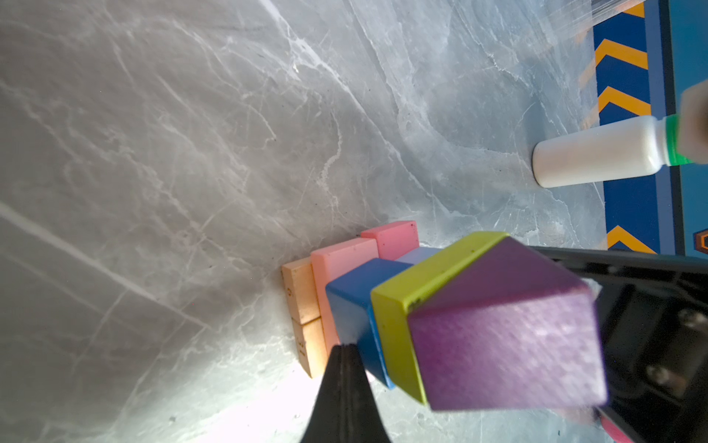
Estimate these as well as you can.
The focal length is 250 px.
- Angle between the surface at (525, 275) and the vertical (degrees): 2
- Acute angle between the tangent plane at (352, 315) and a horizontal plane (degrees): 88
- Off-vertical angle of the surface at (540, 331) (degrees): 46
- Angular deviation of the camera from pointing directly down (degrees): 34
